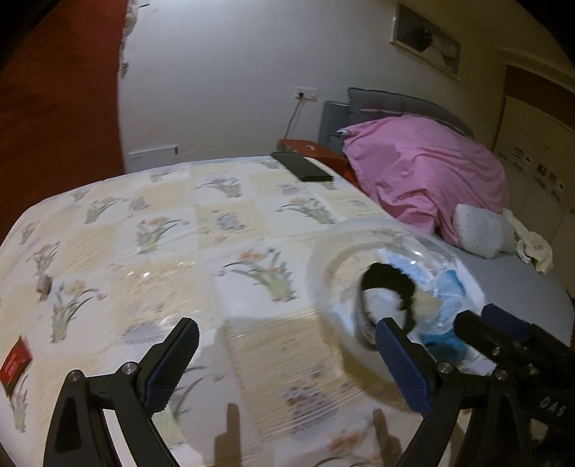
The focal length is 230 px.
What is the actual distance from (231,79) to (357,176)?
1110 mm

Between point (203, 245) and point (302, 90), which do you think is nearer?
point (203, 245)

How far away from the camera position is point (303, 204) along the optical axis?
1.179ft

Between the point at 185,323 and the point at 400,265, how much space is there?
0.688ft

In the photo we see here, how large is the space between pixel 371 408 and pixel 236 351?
0.118 m

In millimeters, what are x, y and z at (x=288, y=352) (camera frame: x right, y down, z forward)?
(1, 95, 166)

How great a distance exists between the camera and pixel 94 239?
231 millimetres

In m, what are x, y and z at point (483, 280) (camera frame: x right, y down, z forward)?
(0.900, 0.187, 0.744)

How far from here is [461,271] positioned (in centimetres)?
22.4

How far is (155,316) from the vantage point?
17.0cm

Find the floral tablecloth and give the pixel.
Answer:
(157, 234)

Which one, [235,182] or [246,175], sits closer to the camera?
[235,182]

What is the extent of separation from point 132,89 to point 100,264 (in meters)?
1.674

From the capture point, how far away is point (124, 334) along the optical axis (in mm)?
148

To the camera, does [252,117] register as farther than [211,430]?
Yes

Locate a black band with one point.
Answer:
(389, 282)

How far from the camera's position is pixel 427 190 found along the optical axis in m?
0.870

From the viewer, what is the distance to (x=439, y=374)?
5.6 centimetres

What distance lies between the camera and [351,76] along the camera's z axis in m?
1.490

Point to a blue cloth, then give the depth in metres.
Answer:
(444, 344), 0.139 metres
